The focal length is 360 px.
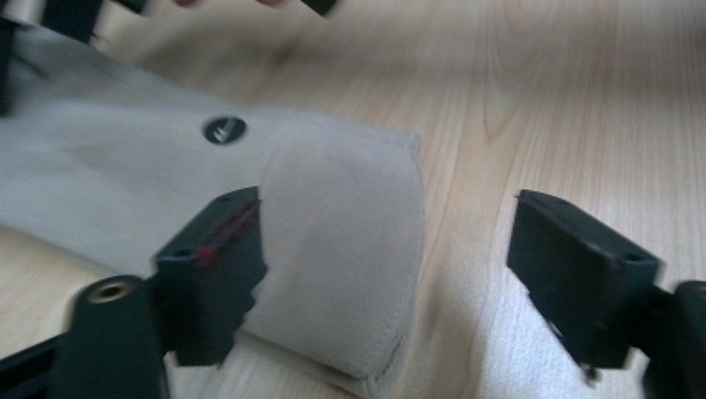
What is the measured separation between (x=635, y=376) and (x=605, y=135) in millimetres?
103

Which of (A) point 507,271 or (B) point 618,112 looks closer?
(A) point 507,271

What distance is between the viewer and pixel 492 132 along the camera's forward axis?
0.527 ft

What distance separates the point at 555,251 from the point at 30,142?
0.505 ft

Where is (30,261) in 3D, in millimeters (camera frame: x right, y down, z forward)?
(-130, 25, 144)

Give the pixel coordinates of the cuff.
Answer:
[333,216]

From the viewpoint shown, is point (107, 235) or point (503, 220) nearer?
point (107, 235)

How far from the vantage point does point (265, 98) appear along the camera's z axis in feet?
0.598

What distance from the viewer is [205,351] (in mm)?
66

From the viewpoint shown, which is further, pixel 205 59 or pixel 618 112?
pixel 205 59

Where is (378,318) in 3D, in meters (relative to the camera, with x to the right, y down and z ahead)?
(0.007, 0.032, 0.096)

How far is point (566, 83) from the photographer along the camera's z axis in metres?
0.173

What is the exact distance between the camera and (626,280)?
0.064 meters

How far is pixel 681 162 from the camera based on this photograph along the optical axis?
0.478 ft

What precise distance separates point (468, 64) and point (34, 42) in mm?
191

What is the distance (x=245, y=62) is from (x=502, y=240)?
160 millimetres

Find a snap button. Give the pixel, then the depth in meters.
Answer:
(225, 128), 0.107 meters

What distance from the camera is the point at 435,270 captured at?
5.12 inches

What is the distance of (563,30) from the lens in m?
0.193
